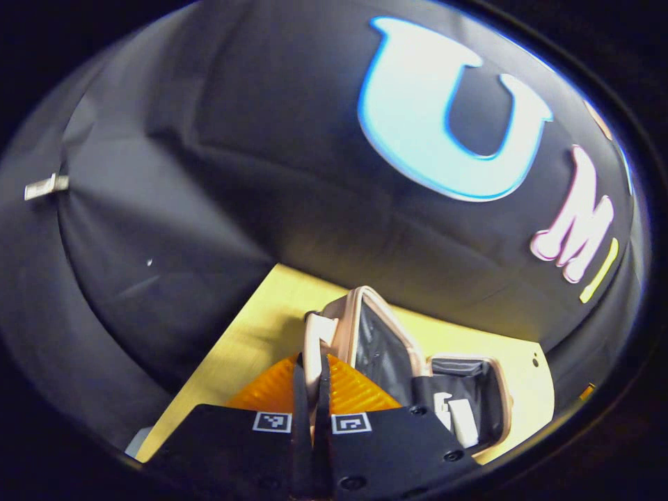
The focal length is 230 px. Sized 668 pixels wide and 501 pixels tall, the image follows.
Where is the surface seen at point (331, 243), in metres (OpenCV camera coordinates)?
(-0.004, -0.014, 0.392)

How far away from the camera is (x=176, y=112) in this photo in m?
0.211

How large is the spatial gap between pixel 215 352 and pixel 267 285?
0.206m

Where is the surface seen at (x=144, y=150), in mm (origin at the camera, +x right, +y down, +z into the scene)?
(-296, -185, 224)

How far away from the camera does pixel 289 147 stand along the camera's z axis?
0.271 m

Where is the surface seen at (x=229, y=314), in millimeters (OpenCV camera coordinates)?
(-248, 176, 481)

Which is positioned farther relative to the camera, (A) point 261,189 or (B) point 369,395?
(A) point 261,189

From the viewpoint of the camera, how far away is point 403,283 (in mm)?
437

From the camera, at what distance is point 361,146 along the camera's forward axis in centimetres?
25.6

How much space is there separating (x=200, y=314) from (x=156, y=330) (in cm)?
12.6

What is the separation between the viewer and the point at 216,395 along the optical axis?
0.731 feet

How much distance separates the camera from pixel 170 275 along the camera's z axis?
413mm

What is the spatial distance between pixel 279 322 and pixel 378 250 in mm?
233

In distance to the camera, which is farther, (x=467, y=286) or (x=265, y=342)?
(x=467, y=286)

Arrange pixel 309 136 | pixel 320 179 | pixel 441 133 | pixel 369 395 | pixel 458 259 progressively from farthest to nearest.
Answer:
pixel 458 259 > pixel 320 179 > pixel 309 136 > pixel 441 133 > pixel 369 395

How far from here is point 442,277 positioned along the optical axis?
0.400m

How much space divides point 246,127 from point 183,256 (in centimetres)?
32.6

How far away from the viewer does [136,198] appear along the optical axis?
256mm

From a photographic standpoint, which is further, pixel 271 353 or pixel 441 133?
pixel 271 353

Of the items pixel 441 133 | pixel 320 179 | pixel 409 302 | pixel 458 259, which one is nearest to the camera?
pixel 441 133

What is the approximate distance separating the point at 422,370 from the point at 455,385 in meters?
0.136

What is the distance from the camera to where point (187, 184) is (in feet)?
1.014

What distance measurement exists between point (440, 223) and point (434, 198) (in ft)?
0.164
